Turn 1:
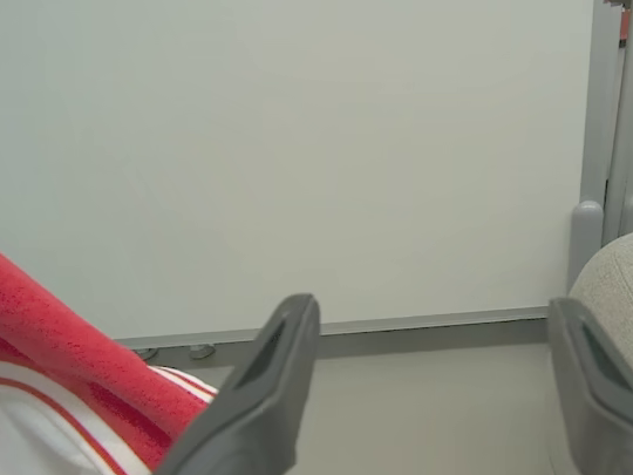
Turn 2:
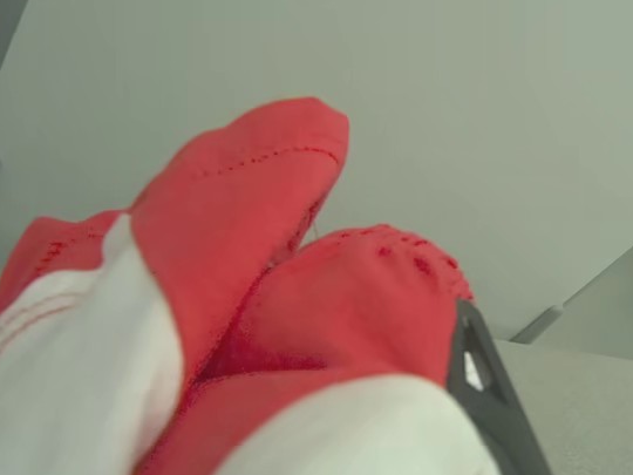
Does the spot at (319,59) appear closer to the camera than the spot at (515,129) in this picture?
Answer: yes
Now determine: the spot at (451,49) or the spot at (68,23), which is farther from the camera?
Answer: the spot at (451,49)
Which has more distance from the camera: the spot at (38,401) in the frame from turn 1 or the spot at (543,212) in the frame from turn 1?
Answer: the spot at (543,212) in the frame from turn 1
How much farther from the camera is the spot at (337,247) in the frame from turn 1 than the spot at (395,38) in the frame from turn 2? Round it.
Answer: 0.20 m
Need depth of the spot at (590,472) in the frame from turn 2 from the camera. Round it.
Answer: 0.46 m
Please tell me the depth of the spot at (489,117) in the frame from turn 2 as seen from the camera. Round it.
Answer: 0.68 m
